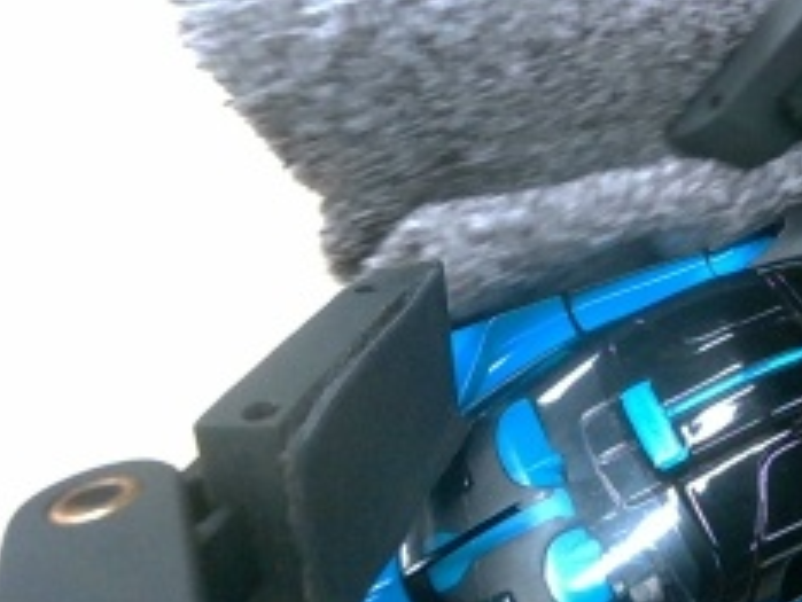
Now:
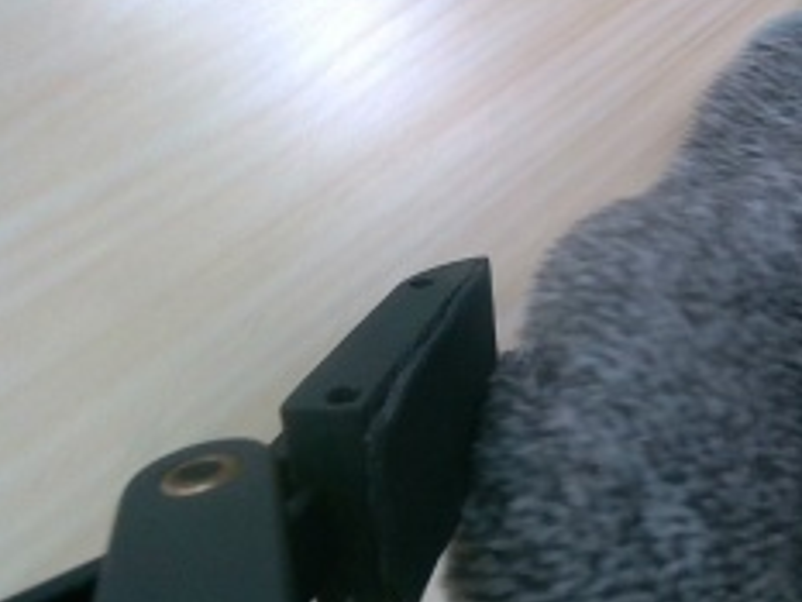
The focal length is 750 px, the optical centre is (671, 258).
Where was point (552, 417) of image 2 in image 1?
moved
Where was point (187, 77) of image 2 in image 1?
out of view
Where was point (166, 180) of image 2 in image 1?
out of view
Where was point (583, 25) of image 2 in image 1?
out of view
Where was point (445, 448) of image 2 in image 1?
on the gripper
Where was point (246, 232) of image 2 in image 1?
out of view
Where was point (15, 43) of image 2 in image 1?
out of view
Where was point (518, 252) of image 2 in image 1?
out of view
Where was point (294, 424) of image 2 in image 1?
on the gripper
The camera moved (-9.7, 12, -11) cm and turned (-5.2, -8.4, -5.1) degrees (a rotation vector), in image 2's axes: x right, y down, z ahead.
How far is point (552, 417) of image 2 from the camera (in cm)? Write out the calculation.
Same point in image 1: it moved, so can't triangulate
Depth by eye ≈ 8.9 cm
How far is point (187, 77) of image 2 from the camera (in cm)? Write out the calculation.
Same point in image 1: out of view, so can't triangulate
Depth by eye ≈ 20.2 cm
